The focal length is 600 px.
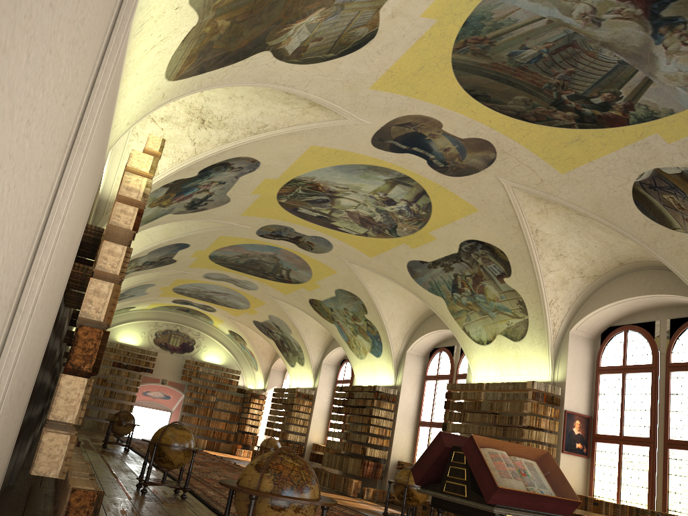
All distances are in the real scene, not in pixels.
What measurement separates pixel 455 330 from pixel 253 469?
12.6m

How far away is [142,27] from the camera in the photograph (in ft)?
15.2

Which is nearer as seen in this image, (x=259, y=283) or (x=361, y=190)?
(x=361, y=190)

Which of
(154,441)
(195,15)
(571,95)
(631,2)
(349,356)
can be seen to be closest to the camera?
(195,15)

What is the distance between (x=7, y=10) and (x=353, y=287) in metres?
19.6

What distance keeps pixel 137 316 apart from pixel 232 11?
31.5 m

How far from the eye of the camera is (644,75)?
8678mm

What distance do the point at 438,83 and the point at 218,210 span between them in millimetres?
8068

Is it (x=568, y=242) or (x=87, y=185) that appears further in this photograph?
(x=568, y=242)

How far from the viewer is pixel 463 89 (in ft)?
32.3

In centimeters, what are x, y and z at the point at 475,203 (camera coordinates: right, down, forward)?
(296, -150, 1343)

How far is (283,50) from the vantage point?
25.8 feet

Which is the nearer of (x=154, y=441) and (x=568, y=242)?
(x=154, y=441)

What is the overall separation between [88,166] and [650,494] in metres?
13.0

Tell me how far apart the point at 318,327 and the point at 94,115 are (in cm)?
2450

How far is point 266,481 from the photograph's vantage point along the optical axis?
19.7 feet

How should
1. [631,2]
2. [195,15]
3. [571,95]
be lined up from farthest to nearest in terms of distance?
[571,95] → [631,2] → [195,15]

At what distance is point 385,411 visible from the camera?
21.0 metres

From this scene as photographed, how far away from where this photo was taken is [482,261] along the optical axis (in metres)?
15.2

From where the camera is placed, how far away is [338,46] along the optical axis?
327 inches

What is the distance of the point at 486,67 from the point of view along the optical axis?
919 cm

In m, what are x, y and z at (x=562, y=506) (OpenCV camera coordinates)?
(2.58, 2.80, 7.05)

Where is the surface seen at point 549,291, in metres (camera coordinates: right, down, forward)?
(4.98, 0.52, 14.41)
